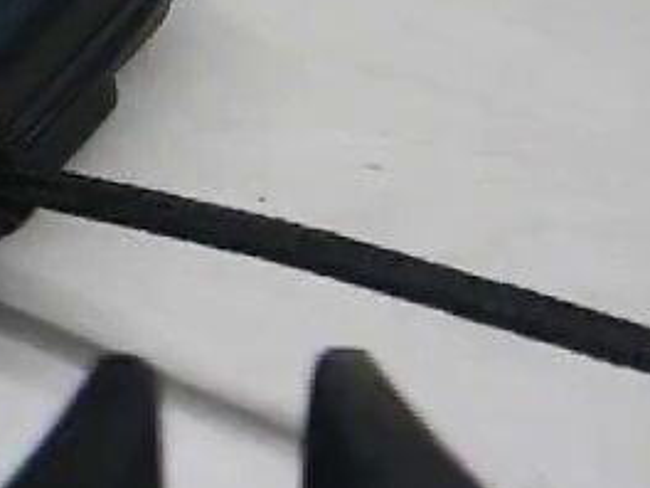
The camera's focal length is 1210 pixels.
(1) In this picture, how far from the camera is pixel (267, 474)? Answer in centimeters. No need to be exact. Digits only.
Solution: 24
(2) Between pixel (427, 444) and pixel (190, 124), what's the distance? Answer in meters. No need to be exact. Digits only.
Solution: 0.18
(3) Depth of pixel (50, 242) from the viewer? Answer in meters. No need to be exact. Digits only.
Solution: 0.25
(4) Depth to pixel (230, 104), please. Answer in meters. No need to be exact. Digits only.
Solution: 0.27
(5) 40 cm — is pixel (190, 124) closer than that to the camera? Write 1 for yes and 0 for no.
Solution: 1
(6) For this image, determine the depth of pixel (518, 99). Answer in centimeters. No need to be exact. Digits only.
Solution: 29
